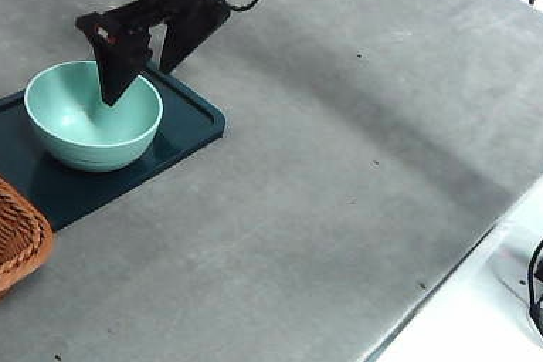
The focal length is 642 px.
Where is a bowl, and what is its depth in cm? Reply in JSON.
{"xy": [92, 124], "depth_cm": 62.6}
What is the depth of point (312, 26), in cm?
83.4
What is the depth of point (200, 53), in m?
0.75
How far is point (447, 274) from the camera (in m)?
0.59
